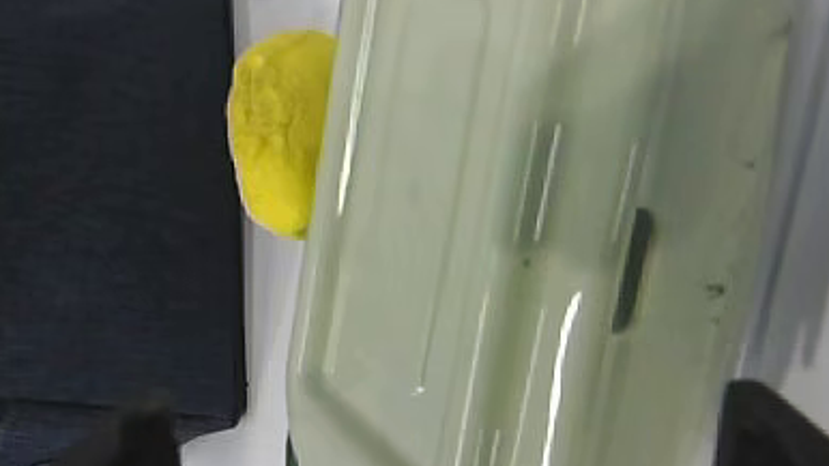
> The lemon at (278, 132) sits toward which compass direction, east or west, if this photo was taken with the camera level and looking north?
West
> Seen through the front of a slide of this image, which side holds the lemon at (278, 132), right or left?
Left
